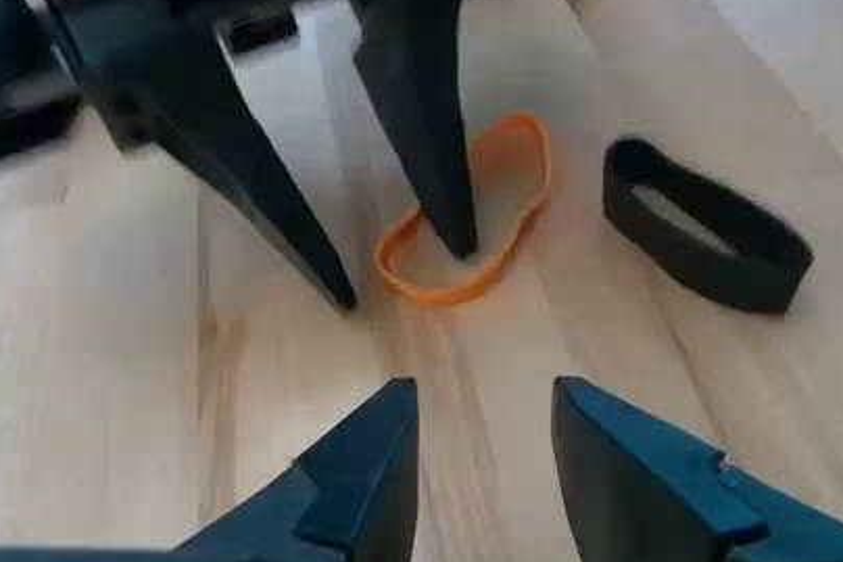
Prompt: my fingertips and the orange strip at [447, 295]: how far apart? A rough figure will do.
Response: 0.07 m from the fingertips.

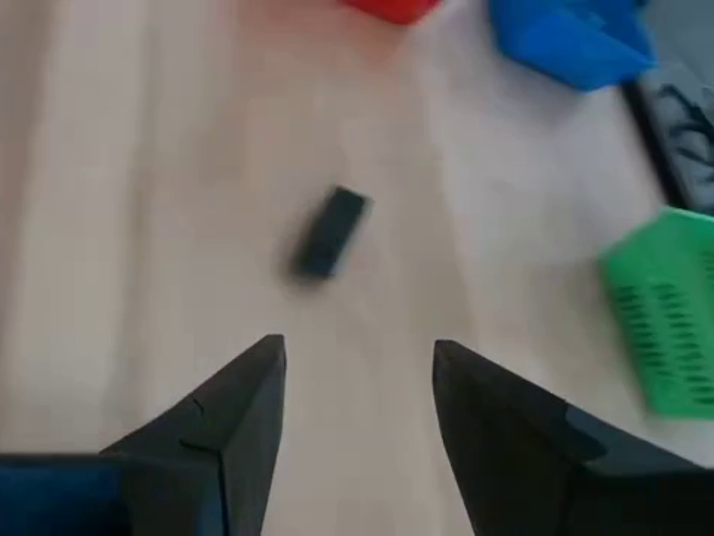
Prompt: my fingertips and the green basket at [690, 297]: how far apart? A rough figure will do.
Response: 0.31 m from the fingertips.

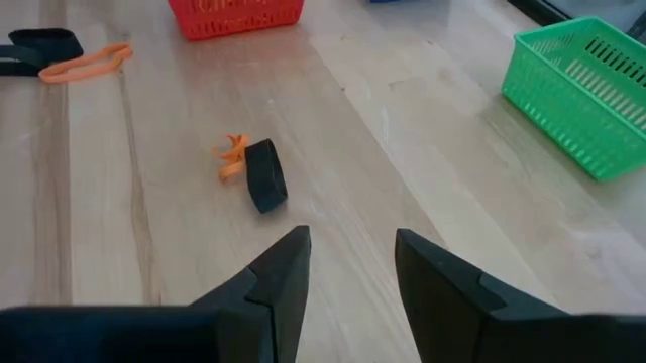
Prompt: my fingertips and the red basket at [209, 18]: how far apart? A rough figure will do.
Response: 0.31 m from the fingertips.

